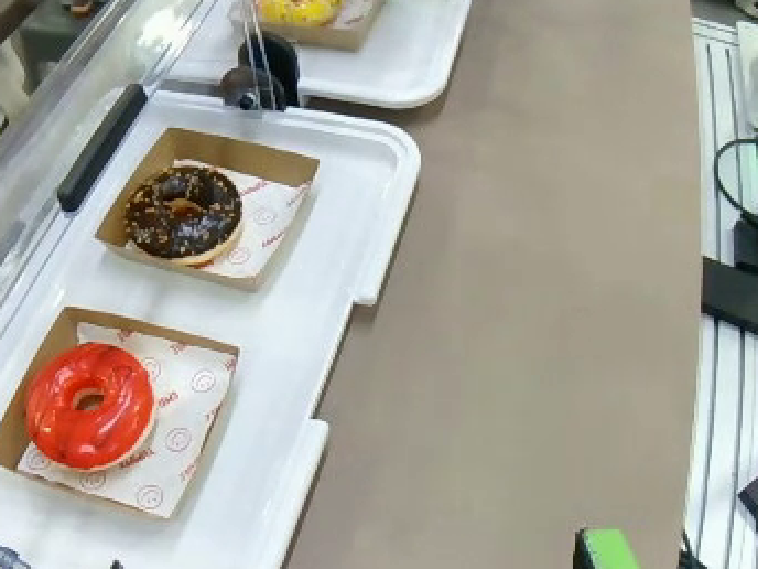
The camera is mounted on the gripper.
Does the chocolate donut located at 183,212 fit in 7 inches of space side to side? -> Yes.
Which is the more faraway one, the red donut located at 91,400 or the chocolate donut located at 183,212? -> The chocolate donut.
Am I right that the red donut located at 91,400 is wider than 7.7 inches? -> No.
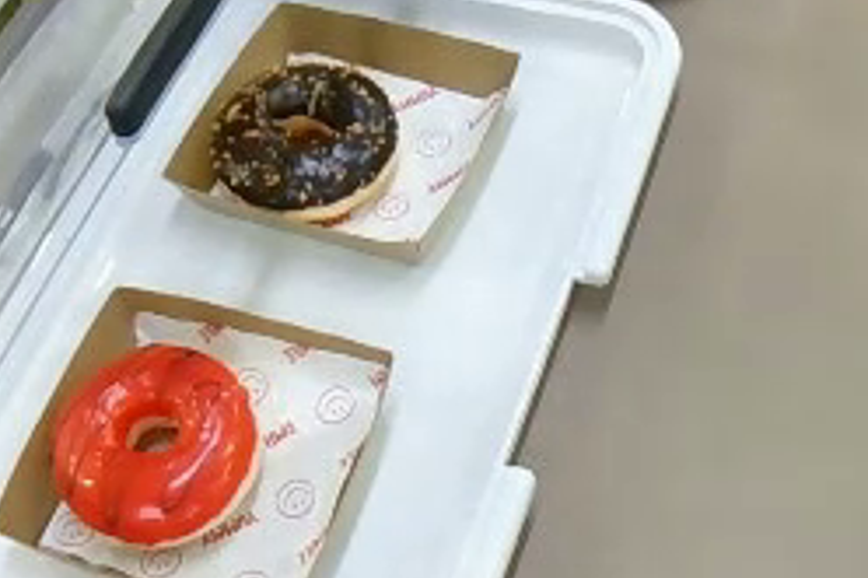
Which is the more faraway one, the red donut located at 155,450 or the chocolate donut located at 309,134? -> The chocolate donut.
